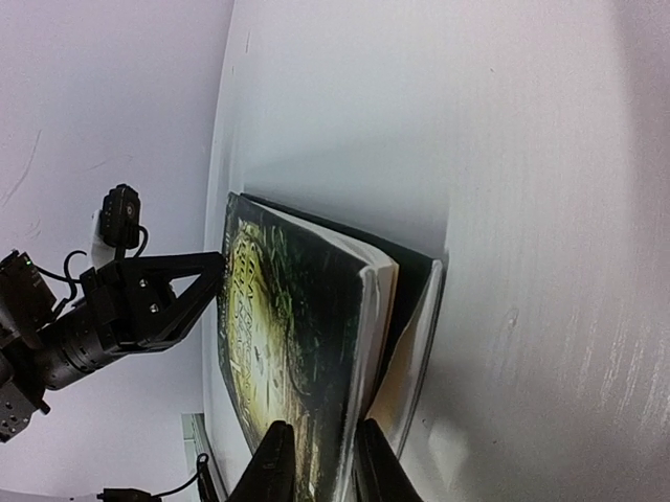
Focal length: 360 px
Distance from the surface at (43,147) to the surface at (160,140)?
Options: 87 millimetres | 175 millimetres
175 millimetres
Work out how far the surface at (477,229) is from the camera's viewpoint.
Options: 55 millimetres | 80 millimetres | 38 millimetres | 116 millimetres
80 millimetres
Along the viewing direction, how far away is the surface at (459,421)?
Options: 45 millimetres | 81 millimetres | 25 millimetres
81 millimetres
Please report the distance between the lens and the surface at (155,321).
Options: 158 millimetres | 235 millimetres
235 millimetres
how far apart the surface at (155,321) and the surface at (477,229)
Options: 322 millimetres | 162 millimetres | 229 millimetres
229 millimetres
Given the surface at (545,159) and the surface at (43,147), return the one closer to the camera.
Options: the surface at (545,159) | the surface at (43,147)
the surface at (545,159)
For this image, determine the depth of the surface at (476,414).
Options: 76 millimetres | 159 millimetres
76 millimetres
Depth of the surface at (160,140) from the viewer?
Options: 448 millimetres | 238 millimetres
448 millimetres
